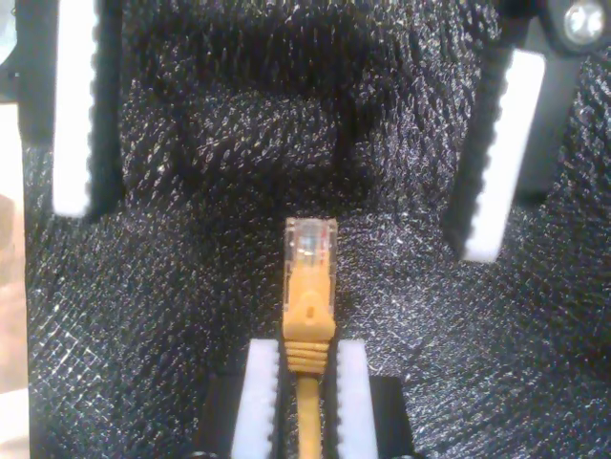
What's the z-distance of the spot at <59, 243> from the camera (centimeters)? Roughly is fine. 41 centimeters
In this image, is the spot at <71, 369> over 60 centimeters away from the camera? no
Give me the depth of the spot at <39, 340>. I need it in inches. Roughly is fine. 16 inches
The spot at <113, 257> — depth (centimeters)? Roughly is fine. 41 centimeters
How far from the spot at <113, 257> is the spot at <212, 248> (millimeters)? 69 millimeters
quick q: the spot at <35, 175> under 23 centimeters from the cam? no
